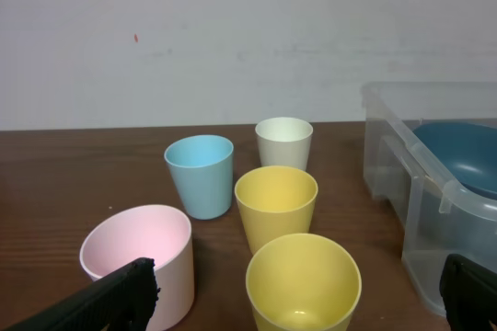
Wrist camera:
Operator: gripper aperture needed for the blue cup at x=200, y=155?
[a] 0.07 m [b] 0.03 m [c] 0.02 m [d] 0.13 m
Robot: a
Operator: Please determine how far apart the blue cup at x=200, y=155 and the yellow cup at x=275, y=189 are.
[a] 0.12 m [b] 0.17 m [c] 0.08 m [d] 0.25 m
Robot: a
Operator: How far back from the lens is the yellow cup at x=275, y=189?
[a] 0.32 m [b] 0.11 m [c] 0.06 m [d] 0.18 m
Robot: a
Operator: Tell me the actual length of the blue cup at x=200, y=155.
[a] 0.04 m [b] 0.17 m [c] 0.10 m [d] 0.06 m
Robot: c
